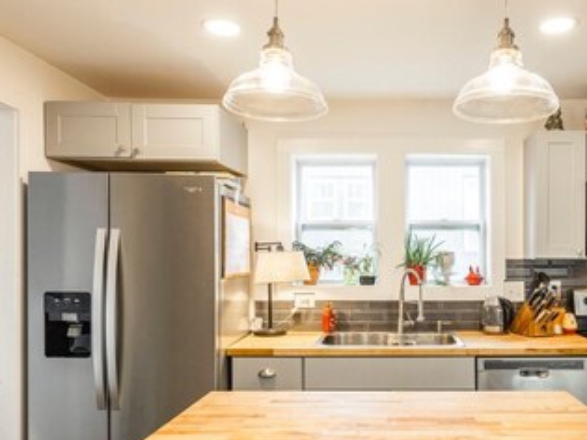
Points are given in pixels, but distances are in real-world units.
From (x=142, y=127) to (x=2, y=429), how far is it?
1730mm

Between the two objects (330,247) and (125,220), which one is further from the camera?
(330,247)

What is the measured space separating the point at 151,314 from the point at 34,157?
109cm

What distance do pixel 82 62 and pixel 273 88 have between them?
2046 mm

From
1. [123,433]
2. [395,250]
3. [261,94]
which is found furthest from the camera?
[395,250]

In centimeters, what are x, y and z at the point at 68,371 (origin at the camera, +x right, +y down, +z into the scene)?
(-111, 78, 301)

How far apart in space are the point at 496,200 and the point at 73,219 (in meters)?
2.46

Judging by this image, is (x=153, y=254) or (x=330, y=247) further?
(x=330, y=247)

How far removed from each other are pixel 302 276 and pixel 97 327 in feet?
3.71

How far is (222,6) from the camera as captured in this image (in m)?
2.52

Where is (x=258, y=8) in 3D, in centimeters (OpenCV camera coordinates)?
(-13, -89, 251)

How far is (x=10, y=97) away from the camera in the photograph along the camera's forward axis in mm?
3132

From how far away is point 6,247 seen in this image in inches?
122

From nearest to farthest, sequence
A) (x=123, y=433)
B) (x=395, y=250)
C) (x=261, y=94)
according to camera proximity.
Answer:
(x=261, y=94) < (x=123, y=433) < (x=395, y=250)

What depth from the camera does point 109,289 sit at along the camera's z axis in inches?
115

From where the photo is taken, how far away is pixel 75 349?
300cm

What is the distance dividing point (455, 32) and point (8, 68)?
86.5 inches

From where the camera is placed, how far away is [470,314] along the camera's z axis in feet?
11.4

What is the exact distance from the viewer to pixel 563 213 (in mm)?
3159

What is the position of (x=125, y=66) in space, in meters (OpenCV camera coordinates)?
(-0.89, -0.83, 3.37)

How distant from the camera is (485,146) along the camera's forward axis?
357 cm

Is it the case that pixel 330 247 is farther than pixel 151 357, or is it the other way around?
pixel 330 247

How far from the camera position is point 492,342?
2.98m
